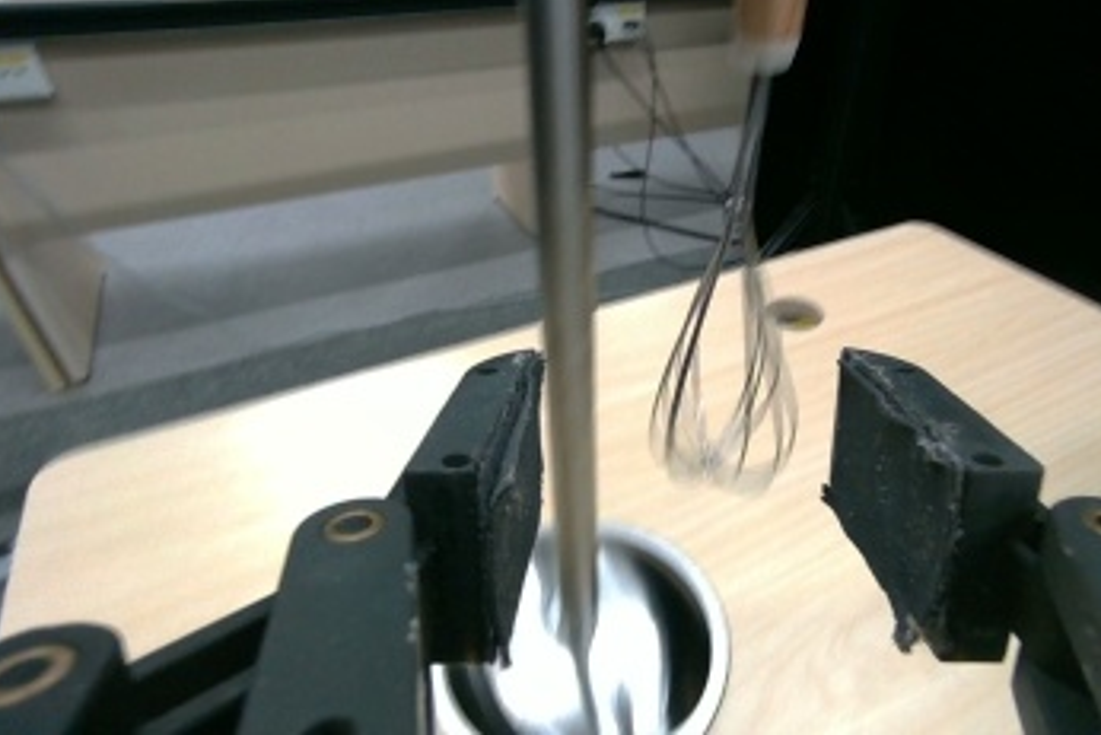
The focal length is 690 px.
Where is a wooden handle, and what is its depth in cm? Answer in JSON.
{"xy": [762, 49], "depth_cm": 16.0}
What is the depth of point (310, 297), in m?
1.86
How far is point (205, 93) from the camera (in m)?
1.35
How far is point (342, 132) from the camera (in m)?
1.52
